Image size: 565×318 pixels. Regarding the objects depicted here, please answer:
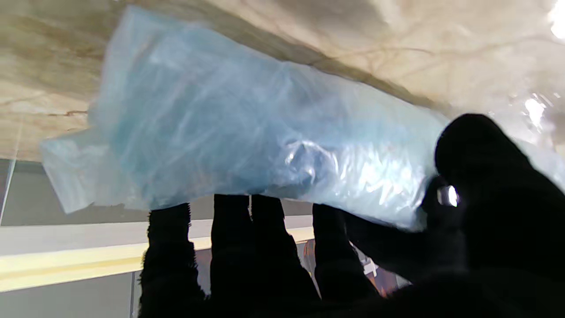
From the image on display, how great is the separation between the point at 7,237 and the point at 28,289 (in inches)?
2.55

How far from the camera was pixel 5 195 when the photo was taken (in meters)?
0.284

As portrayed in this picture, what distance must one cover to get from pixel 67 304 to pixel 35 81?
0.990ft

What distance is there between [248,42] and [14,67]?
124 millimetres

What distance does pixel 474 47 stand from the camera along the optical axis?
0.399 feet

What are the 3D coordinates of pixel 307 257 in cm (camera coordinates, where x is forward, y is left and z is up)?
(61.9, -6.8, -25.4)

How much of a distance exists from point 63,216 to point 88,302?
11.7 centimetres

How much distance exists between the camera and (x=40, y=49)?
0.361 ft

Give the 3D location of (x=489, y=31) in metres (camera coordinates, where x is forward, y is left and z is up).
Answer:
(0.110, -0.097, 0.059)

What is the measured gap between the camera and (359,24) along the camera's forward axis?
0.343ft

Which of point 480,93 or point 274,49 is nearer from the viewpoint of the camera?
point 274,49

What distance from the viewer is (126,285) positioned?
34.1 cm

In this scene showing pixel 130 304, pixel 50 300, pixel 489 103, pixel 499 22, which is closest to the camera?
pixel 499 22

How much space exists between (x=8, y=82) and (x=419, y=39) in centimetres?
22.5

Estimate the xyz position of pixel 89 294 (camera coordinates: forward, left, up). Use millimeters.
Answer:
(311, 251, -178)

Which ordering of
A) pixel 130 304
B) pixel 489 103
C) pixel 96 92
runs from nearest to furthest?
pixel 96 92
pixel 489 103
pixel 130 304

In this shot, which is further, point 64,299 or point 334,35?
point 64,299

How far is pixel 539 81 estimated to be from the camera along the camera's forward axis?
6.16 inches

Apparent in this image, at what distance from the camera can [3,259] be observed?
0.265 metres

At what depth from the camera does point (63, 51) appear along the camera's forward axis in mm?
113

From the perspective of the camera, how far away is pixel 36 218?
0.975 feet

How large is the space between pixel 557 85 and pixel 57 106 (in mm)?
351

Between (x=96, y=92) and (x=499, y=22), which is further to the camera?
(x=96, y=92)
